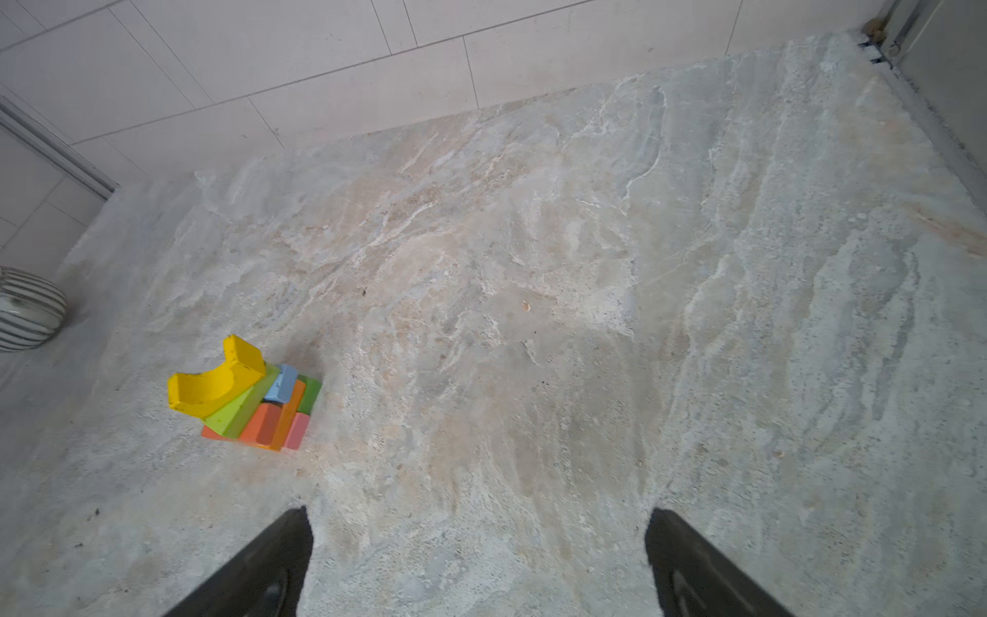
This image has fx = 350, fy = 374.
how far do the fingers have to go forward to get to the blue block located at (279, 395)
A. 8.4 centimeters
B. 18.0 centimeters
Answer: B. 18.0 centimeters
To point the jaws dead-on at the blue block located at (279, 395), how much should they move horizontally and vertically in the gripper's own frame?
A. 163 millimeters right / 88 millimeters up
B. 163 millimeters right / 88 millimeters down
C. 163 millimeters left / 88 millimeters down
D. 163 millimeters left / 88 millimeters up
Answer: C. 163 millimeters left / 88 millimeters down
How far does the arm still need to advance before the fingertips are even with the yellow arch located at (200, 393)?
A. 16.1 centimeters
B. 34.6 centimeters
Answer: A. 16.1 centimeters
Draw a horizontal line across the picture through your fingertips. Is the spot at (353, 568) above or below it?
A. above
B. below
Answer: B. below
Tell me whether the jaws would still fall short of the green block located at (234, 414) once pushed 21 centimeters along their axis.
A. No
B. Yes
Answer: A. No
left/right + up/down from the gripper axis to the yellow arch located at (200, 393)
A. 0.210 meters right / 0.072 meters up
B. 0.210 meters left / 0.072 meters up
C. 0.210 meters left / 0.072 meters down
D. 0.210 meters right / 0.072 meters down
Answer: C. 0.210 meters left / 0.072 meters down
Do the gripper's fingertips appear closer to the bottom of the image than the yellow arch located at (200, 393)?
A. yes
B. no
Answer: A. yes
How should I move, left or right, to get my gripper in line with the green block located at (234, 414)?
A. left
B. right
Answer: A. left
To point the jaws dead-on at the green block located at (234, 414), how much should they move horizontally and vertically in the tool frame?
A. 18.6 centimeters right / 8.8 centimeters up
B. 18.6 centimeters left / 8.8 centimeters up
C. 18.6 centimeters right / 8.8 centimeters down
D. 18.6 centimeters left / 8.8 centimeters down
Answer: D. 18.6 centimeters left / 8.8 centimeters down
